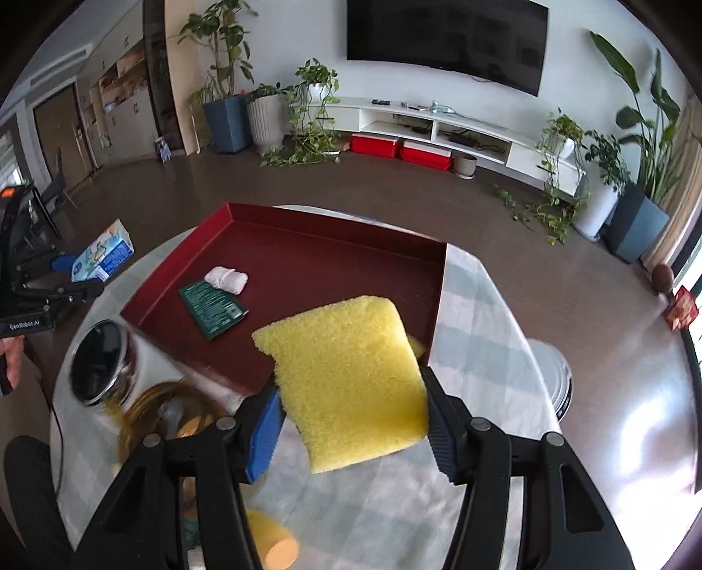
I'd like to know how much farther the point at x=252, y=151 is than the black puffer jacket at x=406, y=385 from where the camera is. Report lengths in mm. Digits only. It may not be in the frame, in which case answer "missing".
missing
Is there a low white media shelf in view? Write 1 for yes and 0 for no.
1
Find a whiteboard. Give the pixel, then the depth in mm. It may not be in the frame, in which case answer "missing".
missing
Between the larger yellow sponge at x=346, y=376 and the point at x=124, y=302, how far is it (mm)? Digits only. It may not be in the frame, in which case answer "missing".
394
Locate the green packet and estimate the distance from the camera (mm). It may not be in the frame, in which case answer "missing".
x=213, y=307, 288 millimeters
